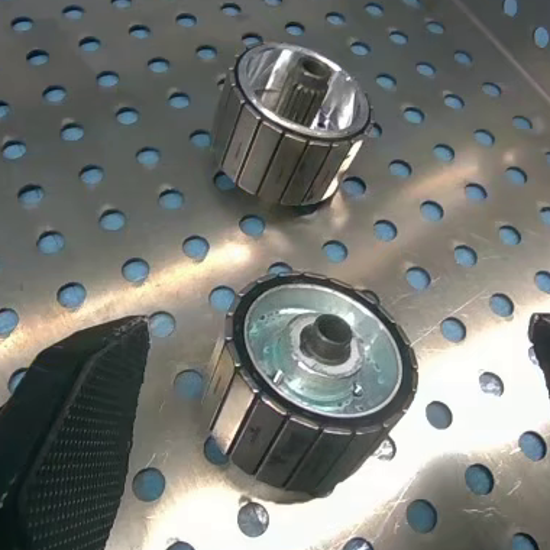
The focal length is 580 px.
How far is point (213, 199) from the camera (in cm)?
18.0
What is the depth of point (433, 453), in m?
0.149
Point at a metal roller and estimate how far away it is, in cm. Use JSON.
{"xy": [262, 144], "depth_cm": 16.0}
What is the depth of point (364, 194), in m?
0.190
